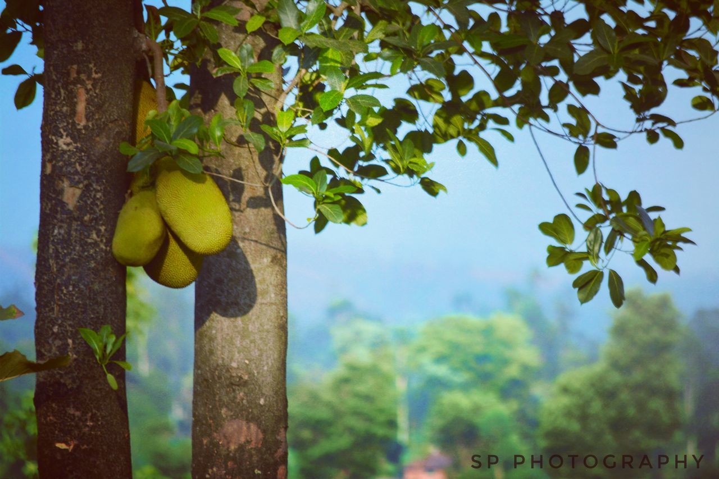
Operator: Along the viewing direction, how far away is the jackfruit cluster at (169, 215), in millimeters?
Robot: That's 3009 mm.
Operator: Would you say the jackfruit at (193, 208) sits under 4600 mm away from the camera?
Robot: Yep
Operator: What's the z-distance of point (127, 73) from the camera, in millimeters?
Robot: The depth is 3104 mm.
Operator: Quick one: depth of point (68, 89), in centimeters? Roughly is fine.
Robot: The camera is 298 cm from point (68, 89).
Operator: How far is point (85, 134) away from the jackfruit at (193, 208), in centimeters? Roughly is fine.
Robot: Best guess: 40 cm.
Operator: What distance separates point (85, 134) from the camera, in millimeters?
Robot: It's 2971 mm away.
